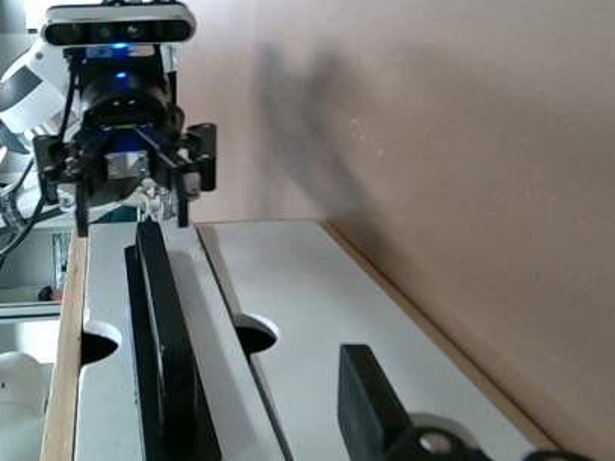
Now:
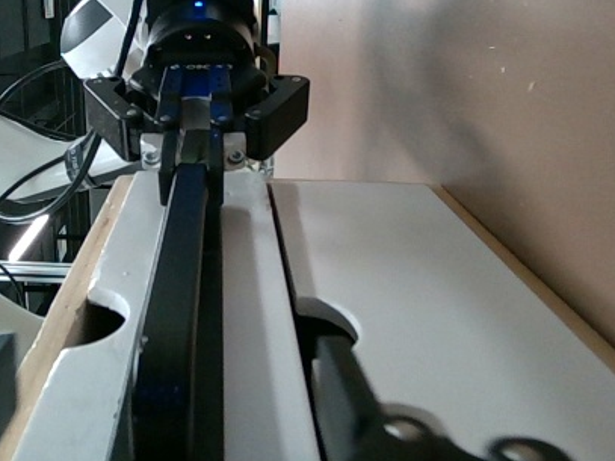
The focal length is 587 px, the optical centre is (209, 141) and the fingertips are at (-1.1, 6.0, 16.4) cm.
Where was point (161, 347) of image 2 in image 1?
[174, 351]
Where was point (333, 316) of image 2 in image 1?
[257, 325]
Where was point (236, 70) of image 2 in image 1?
[156, 127]
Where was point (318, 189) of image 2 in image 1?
[232, 230]
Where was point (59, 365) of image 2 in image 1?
[84, 375]
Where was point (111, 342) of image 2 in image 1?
[114, 357]
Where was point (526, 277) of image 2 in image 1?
[386, 287]
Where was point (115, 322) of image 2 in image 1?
[108, 345]
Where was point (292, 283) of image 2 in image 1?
[228, 304]
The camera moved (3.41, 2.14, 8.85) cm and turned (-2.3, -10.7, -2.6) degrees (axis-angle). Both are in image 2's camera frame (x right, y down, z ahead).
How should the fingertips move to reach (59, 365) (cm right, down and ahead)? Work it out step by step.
Same point in image 1: (84, 375)
Lens distortion: small
Corrected for the turn = (84, 375) rotated by (2.3, 10.7, 2.6) degrees = (187, 340)
Parallax in x = 187 - 59 = 128 px
Pixels from centre = 187 - 209 = -22 px
Depth = (focal length × move right - pixels from centre × move ahead) / parallax = (587 × 3.41 - (-22) × 8.85) / 128 = (2001.67 - (-194.7)) / 128 = 2196.37 / 128 = 17.2 cm
Right of the camera = (x - centre x) × depth / focal length = (59 - 209) × 17.2 / 587 = -4.4 cm
Down from the camera = (y - centre y) × depth / focal length = (365 - 141) × 17.2 / 587 = 6.6 cm
From the fingertips = (right, down, depth) - fingertips = (-4.4, 6.6, 17.2) - (-1.1, 6.0, 16.4) = (-3.3, 0.6, 0.8) cm
Between the fingers? maybe
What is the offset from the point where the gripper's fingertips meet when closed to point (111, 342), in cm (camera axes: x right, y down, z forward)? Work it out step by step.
Same point in image 1: (114, 357)
Lens distortion: small
Corrected for the turn = (114, 357) rotated by (2.3, 10.7, 2.6) degrees = (216, 326)
Parallax in x = 216 - 111 = 105 px
Pixels from centre = 216 - 209 = 7 px
Depth = (focal length × move right - pixels from centre × move ahead) / parallax = (587 × 3.41 - 7 × 8.85) / 105 = (2001.67 - 61.95) / 105 = 1939.72 / 105 = 18.5 cm
Right of the camera = (x - centre x) × depth / focal length = (111 - 209) × 18.5 / 587 = -3.1 cm
Down from the camera = (y - centre y) × depth / focal length = (342 - 141) × 18.5 / 587 = 6.3 cm
From the fingertips = (right, down, depth) - fingertips = (-3.1, 6.3, 18.5) - (-1.1, 6.0, 16.4) = (-2.0, 0.3, 2.1) cm
Between the fingers? no
